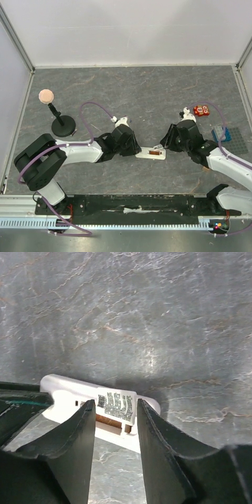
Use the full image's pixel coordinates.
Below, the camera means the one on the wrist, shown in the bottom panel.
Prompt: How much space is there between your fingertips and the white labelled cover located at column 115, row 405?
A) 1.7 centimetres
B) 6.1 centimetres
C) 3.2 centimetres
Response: C)

